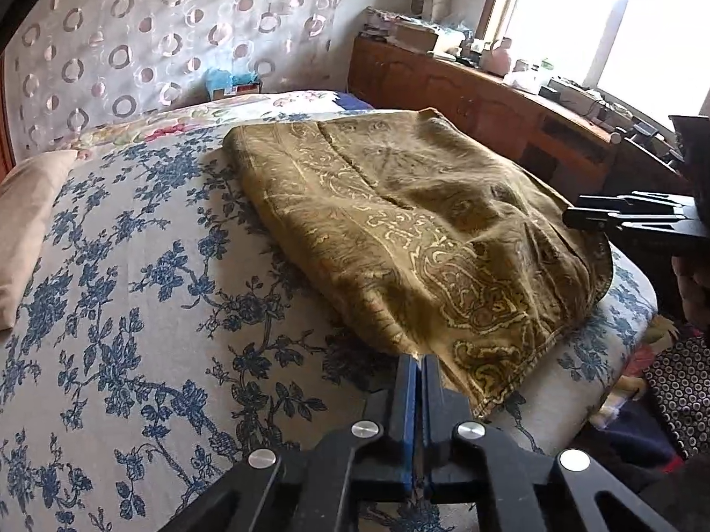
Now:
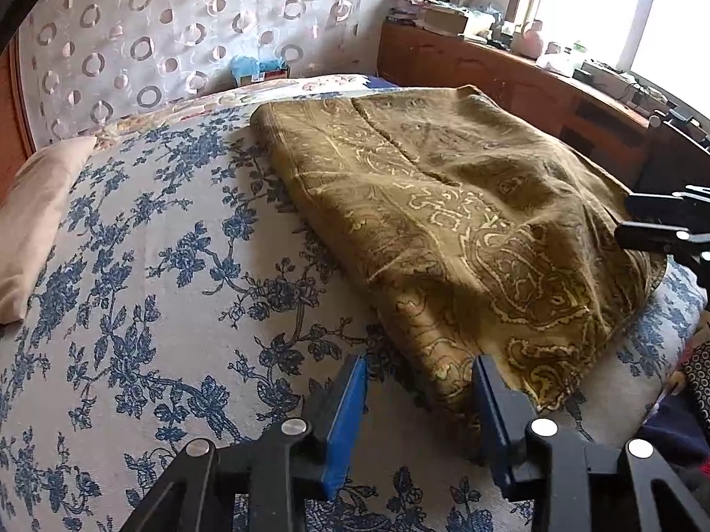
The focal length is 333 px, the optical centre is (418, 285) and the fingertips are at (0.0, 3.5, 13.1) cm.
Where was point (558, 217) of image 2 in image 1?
[499, 234]
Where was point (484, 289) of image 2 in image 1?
[432, 296]
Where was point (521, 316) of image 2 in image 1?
[465, 322]
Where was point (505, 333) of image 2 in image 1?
[451, 336]
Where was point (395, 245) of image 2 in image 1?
[354, 253]
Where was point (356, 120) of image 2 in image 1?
[321, 144]
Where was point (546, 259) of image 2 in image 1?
[487, 272]
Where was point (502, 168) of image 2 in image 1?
[453, 192]
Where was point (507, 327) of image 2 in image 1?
[453, 331]
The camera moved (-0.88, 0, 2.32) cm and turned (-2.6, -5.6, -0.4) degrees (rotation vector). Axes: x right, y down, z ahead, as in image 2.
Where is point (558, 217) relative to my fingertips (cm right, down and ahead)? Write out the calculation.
Match in image 1: (499, 234)
Lens distortion: too large to triangulate
Depth by eye ≈ 17.8 cm
Right of the camera ≈ 8.1 cm
Down from the camera ≈ -4.0 cm
From the fingertips = (right, down, depth) - fingertips = (8.1, -4.0, 17.8) - (0.0, 3.5, 13.1) = (8.1, -7.5, 4.7) cm
Between the fingers? no
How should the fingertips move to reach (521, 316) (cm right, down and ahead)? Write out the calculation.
Match in image 1: (465, 322)
Lens distortion: too large to triangulate
Depth by eye ≈ 14.8 cm
Right of the camera ≈ 4.8 cm
Down from the camera ≈ 1.4 cm
From the fingertips = (right, down, depth) - fingertips = (4.8, 1.4, 14.8) - (0.0, 3.5, 13.1) = (4.8, -2.1, 1.7) cm
Between the fingers? no
